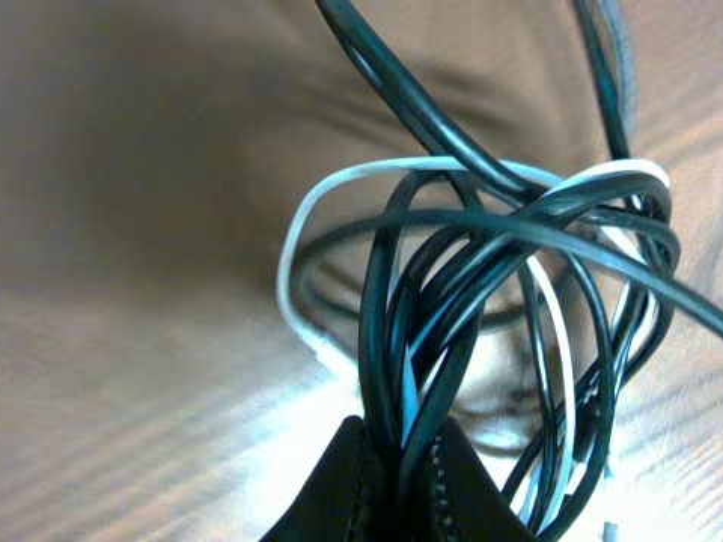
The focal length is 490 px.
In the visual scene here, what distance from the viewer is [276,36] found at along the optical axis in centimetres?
17.4

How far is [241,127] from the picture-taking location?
17.4cm

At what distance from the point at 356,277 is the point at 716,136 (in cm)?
16.1

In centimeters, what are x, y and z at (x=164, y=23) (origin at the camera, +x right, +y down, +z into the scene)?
(-6.6, -8.4, 17.0)

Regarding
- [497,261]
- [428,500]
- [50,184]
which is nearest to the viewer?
[428,500]

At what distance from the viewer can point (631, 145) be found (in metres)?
0.19

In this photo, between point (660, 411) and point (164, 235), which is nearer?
point (164, 235)

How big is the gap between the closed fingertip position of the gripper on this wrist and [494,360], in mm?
102

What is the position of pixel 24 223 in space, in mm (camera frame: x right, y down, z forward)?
(-110, -16, 169)

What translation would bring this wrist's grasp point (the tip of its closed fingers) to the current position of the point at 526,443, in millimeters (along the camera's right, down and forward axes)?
(59, 35, 94)

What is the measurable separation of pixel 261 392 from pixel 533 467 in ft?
0.37

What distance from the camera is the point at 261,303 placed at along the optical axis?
0.582 feet

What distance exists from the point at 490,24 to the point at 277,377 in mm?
153

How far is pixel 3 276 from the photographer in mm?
169

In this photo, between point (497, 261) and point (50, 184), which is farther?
point (50, 184)

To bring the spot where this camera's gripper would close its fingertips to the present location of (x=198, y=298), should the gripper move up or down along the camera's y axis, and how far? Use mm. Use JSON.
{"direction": "up", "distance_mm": 24}

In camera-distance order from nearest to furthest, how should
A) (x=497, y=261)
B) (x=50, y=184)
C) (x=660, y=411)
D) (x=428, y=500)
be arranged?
(x=428, y=500) → (x=497, y=261) → (x=50, y=184) → (x=660, y=411)

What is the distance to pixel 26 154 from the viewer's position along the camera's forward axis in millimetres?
168

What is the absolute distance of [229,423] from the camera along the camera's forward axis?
17.9 centimetres

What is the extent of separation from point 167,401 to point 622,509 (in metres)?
0.19

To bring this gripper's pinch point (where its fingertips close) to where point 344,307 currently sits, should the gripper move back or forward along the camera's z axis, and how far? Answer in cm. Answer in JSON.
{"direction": "forward", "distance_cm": 8.5}

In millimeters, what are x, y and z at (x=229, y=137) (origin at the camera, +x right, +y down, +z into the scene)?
(-45, -46, 174)

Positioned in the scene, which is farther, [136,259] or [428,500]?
[136,259]

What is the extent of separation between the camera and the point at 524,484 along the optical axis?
19.1 cm

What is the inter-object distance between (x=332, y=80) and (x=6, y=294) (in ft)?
0.43

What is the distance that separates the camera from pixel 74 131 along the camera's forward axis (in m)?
0.17

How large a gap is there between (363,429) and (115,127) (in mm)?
140
